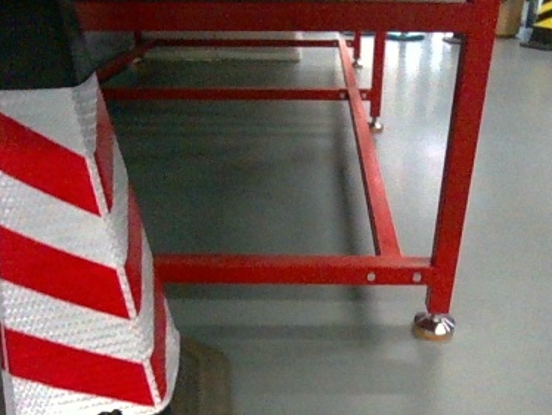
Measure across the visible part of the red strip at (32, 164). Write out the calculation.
Real span ≈ 5.3 cm
Edge pixels: (24, 181), (47, 139)
Span in pixels = √((47 - 24)² + (181 - 139)²) = 48 px
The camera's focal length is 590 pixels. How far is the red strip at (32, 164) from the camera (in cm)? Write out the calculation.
Depth = focal length · real span / span in pixels = 590 · 5.3 / 48 = 65.1 cm
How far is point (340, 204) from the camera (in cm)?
164.7
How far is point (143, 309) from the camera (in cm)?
74.7
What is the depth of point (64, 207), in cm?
64.7
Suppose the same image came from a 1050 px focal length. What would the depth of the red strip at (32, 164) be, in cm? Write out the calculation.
Depth = focal length · real span / span in pixels = 1050 · 5.3 / 48 = 115.9 cm
